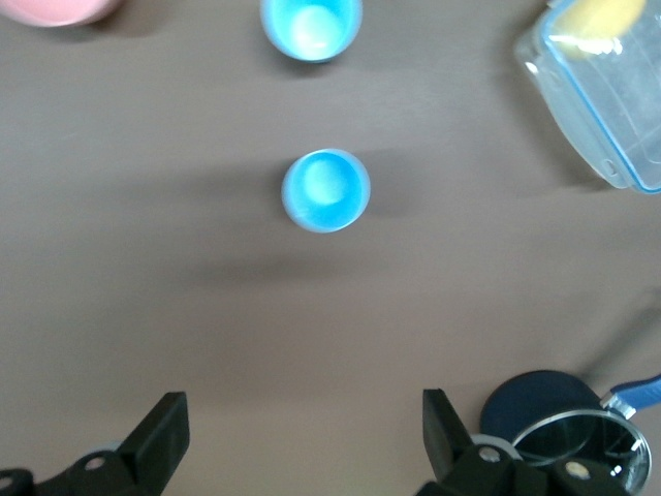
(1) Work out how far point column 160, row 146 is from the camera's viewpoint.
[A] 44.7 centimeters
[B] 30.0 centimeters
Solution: A
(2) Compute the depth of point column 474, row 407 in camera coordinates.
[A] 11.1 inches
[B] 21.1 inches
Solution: B
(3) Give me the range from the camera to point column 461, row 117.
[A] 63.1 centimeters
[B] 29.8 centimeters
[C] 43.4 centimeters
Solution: C
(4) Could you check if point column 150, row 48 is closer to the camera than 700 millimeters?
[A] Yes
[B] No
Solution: A
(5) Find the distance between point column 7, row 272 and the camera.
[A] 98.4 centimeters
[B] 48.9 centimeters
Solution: B
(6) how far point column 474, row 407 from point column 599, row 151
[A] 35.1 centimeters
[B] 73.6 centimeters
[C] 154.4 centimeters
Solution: A
